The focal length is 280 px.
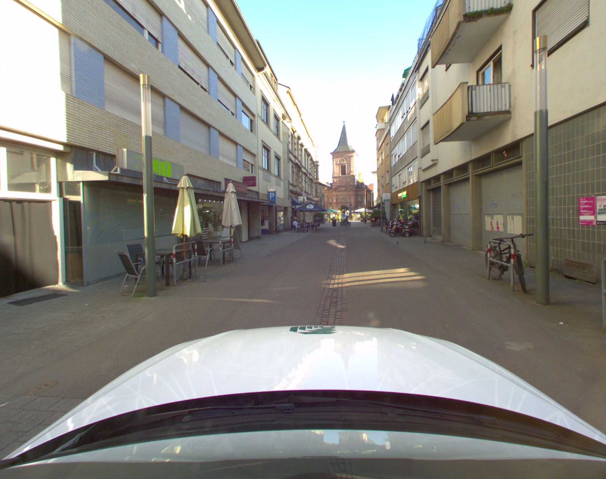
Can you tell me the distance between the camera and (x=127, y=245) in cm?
810

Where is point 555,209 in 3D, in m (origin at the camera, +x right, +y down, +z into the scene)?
(6.27, -0.73, 6.77)

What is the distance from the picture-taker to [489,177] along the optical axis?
1064 centimetres

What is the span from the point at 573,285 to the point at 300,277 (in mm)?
5860

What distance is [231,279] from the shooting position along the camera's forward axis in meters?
7.14

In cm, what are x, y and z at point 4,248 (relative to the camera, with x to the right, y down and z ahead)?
(-1683, 46, 1631)

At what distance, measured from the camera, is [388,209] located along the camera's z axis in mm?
36084

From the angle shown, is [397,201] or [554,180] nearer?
[554,180]

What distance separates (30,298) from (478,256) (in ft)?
40.8

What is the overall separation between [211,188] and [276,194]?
32.3 ft

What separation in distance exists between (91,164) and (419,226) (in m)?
18.0

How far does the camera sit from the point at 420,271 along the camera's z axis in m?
7.78

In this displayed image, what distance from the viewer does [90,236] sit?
22.6 feet

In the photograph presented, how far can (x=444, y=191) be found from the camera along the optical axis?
14795mm

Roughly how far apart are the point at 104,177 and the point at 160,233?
11.2ft

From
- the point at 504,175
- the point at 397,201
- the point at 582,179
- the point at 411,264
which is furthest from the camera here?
the point at 397,201

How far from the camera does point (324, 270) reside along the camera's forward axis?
829 cm

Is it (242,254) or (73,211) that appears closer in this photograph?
(73,211)

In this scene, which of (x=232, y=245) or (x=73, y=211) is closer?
(x=73, y=211)

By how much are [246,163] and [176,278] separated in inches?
533

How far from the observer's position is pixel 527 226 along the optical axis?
7.89 meters

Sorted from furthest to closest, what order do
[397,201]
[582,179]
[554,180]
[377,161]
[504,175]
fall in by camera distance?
1. [377,161]
2. [397,201]
3. [504,175]
4. [554,180]
5. [582,179]

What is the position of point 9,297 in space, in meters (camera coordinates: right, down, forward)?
(-5.76, 1.10, 5.74)
